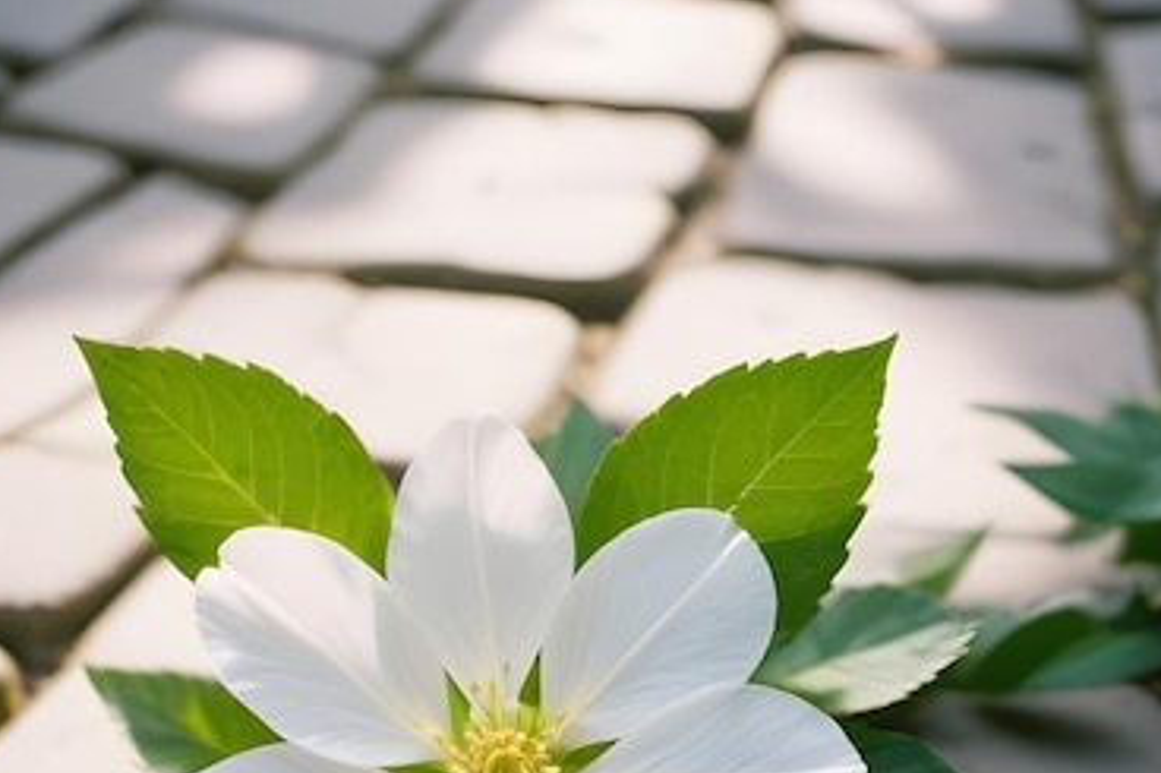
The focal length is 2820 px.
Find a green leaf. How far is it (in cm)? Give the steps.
Location: (235, 455)
Opposite edges: (80, 348), (389, 522)
Apparent span = sqrt((389 - 80)**2 + (522 - 348)**2) = 355 px
Real span ~ 5.0 cm
Distance from the camera = focal length * real span / apparent span = 2820 * 5.0 / 355 = 39.7 cm
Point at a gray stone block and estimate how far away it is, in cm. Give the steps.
Location: (919, 386)
Opposite edges: (623, 329), (1146, 392)
Apparent span = sqrt((1146 - 623)**2 + (392 - 329)**2) = 527 px
Real span ~ 10.8 cm
Distance from the camera = focal length * real span / apparent span = 2820 * 10.8 / 527 = 57.8 cm
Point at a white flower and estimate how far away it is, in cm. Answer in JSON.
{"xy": [503, 755], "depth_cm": 38.8}
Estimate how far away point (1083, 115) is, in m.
0.695
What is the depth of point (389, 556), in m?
0.393
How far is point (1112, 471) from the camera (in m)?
0.482
